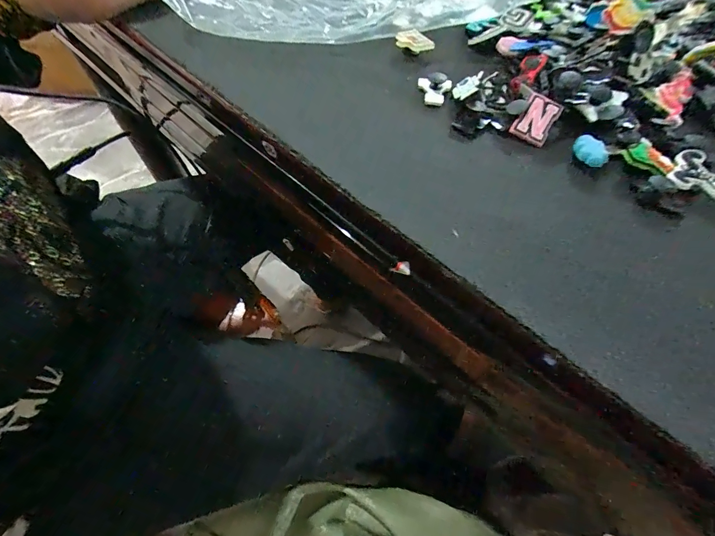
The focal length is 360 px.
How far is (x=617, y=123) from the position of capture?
19.3cm

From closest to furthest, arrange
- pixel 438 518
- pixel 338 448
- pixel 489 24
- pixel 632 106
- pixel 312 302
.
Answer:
pixel 632 106, pixel 489 24, pixel 438 518, pixel 338 448, pixel 312 302

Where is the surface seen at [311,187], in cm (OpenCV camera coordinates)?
(-2.7, -4.7, 20.6)

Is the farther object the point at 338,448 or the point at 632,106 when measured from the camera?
the point at 338,448

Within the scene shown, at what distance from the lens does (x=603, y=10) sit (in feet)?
0.838

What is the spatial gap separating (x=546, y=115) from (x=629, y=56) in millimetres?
63

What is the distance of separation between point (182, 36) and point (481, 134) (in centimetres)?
24.3

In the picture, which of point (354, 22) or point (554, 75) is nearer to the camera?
point (554, 75)

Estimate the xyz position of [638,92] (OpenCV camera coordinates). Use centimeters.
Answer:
(15.9, -9.9, 20.1)

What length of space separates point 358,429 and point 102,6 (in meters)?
0.494

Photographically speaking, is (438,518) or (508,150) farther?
(438,518)

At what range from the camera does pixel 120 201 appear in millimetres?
462

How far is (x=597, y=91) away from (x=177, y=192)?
0.477 metres

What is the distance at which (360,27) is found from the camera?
0.884 feet

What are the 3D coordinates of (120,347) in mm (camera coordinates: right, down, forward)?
(-281, 94, 422)

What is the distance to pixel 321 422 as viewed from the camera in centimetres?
46.3

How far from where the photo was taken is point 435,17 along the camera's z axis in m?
0.262

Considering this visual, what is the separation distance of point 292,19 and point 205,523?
21.01 inches

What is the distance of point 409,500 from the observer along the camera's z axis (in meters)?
0.401

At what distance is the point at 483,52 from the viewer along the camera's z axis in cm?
25.5

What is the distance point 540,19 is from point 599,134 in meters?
0.137

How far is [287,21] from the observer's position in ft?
0.927

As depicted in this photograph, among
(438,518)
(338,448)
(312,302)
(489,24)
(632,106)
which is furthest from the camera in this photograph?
(312,302)
